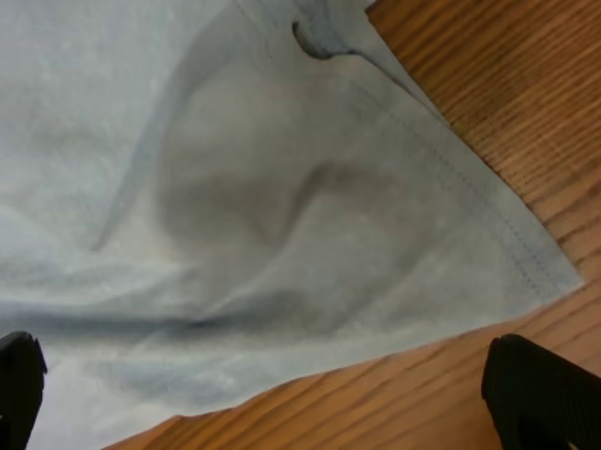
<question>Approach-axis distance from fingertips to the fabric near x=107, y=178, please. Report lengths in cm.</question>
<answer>9.8</answer>
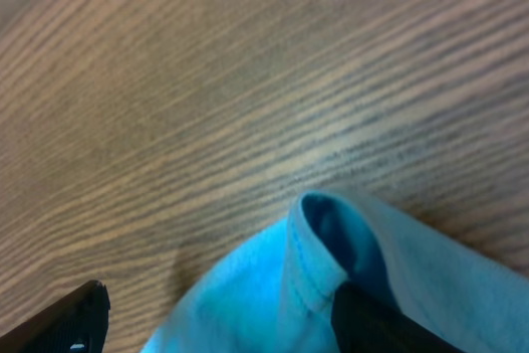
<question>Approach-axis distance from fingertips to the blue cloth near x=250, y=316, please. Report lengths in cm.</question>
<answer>1.1</answer>
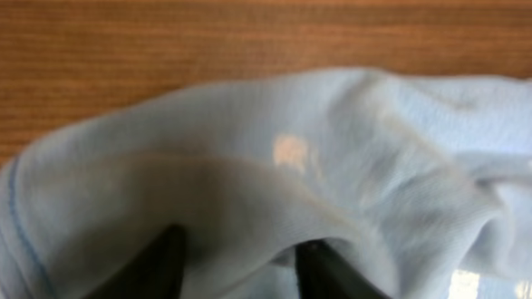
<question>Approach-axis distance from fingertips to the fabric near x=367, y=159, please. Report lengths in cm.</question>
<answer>3.2</answer>
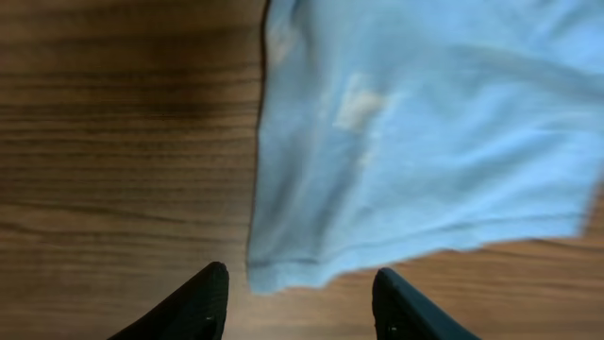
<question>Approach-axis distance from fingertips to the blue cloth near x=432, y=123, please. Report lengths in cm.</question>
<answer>6.8</answer>
